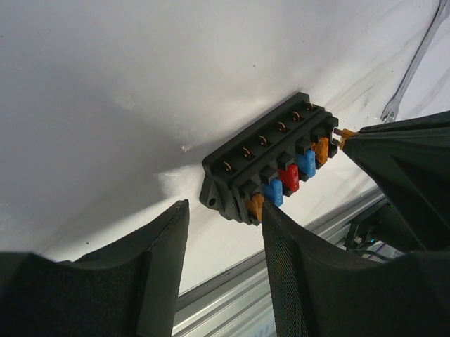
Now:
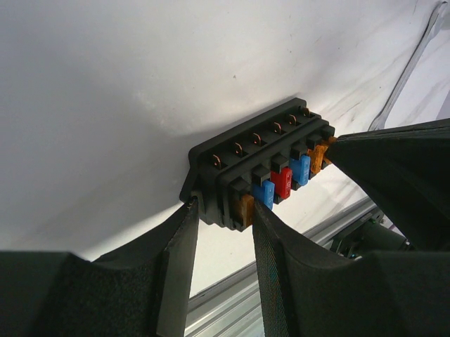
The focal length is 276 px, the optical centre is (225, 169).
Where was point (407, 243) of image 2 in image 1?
hidden
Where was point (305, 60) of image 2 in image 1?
[317, 47]
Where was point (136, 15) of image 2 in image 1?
[171, 15]
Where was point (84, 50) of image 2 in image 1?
[131, 48]
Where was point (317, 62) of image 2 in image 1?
[329, 50]
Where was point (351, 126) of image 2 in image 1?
[364, 110]
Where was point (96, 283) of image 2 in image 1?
on the gripper
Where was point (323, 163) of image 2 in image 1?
moved
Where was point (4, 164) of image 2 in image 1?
[71, 146]
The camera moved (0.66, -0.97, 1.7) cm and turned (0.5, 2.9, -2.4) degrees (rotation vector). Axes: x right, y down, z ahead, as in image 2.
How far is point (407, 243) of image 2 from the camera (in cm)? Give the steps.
In image 1: hidden, so can't triangulate
Estimated depth ~ 42.0 cm
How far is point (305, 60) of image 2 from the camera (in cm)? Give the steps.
In image 1: (317, 47)
Lens distortion: small
Corrected for the turn = (317, 47) rotated by (-0.5, -2.9, 2.4) degrees = (306, 55)
Parallax in y = 55 - 60 = -5 px, too small to triangulate
Estimated depth ~ 18.1 cm
